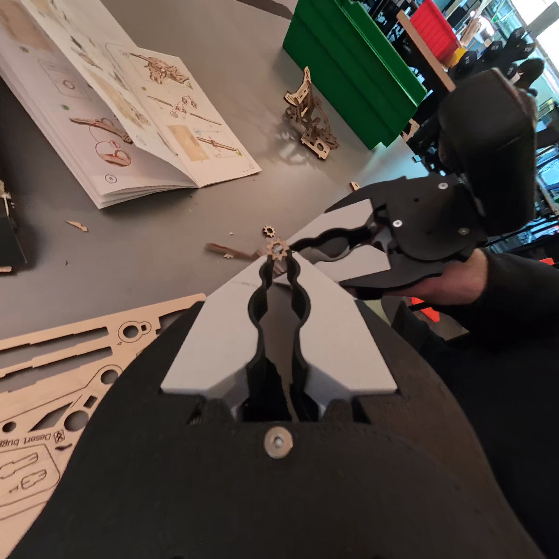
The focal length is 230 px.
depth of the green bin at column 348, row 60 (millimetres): 414
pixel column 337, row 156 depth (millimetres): 403
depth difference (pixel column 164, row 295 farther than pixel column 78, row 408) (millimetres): 48
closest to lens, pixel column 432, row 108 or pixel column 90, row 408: pixel column 90, row 408
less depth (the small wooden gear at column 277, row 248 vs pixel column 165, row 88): small wooden gear at column 277, row 248
